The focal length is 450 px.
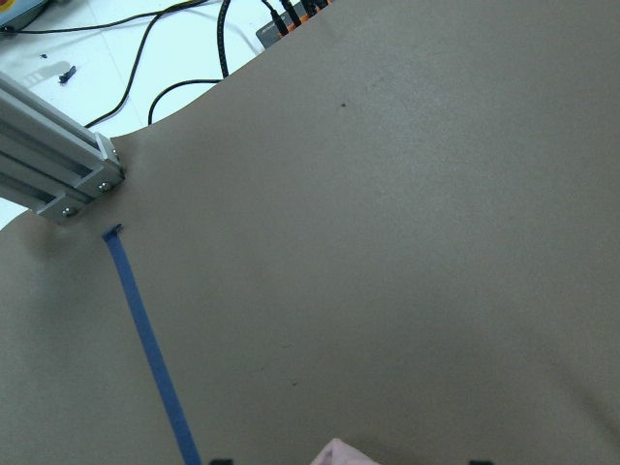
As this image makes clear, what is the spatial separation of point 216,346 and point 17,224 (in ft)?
0.667

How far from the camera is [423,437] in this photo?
8.87 inches

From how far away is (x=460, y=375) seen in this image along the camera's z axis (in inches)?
9.02

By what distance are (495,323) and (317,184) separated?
0.132 metres

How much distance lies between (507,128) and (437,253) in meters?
0.085

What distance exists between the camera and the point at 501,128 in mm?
263

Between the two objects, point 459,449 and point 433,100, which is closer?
point 459,449

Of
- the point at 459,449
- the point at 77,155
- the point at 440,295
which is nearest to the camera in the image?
the point at 459,449

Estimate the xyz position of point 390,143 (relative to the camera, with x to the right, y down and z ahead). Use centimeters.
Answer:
(5.0, -5.5, 28.1)

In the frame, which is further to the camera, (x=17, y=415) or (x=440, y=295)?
(x=17, y=415)

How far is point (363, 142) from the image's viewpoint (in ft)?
0.940

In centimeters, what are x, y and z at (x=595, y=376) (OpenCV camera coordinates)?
(13.5, 6.9, 21.2)

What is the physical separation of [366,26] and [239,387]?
0.253 meters

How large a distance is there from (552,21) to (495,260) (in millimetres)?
155

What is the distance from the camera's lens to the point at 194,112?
1.100 ft

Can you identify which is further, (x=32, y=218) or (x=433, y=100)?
(x=32, y=218)

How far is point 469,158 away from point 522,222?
4.8 cm

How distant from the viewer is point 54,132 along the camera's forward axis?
271 millimetres

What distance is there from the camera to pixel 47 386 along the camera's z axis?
301 mm

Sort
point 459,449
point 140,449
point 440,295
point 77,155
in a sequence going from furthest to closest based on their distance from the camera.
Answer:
point 77,155 > point 140,449 > point 440,295 > point 459,449

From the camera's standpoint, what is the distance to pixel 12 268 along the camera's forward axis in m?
0.341

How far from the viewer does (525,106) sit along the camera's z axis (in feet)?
0.862

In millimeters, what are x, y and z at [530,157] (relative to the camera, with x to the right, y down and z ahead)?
(124, -42, 253)
